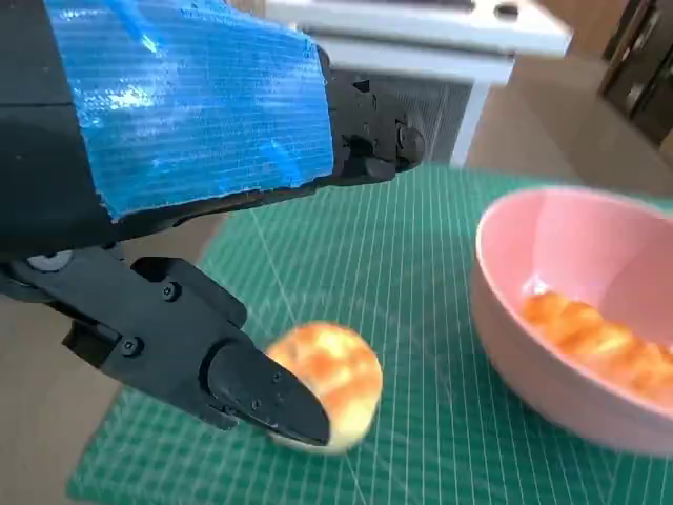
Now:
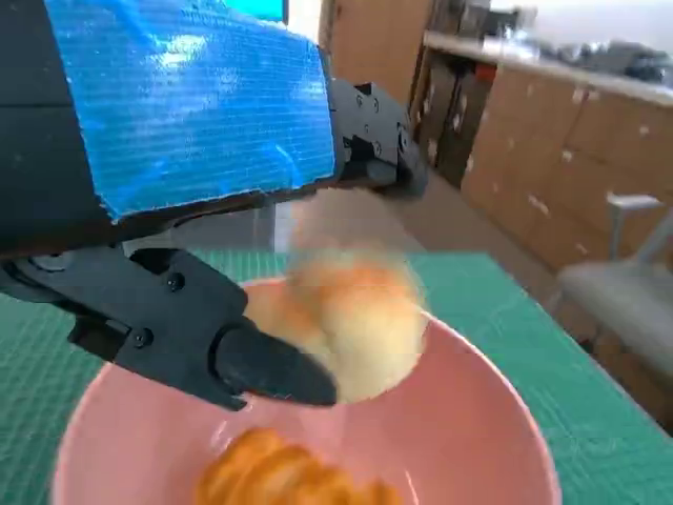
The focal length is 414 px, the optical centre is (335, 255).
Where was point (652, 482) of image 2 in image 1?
out of view
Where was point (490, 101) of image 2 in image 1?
out of view
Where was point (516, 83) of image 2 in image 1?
out of view
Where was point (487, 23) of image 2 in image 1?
out of view
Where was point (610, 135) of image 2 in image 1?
out of view
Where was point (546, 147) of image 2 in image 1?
out of view
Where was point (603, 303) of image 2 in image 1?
out of view
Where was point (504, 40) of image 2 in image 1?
out of view
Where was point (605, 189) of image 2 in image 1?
out of view
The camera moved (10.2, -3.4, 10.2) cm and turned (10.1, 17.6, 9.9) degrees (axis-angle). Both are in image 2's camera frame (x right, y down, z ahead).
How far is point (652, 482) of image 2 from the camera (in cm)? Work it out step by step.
In image 1: out of view, so can't triangulate
Depth by eye ≈ 27.5 cm
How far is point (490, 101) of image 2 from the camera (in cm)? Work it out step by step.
In image 1: out of view, so can't triangulate
Depth by eye ≈ 237.8 cm
